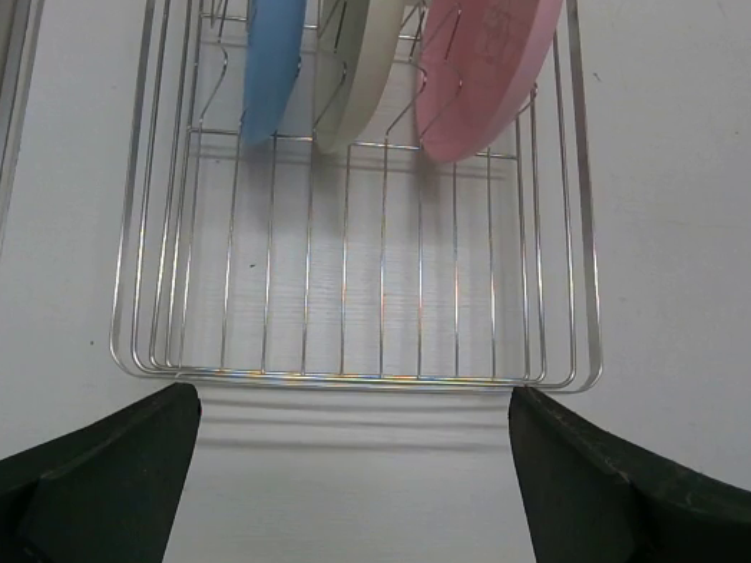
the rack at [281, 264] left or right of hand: Left.
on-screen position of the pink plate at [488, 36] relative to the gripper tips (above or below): Above.
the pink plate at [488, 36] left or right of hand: Right.
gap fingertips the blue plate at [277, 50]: 25.6 centimeters.
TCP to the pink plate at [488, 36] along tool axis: 34.1 centimeters.
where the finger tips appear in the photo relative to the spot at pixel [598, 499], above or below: Above.
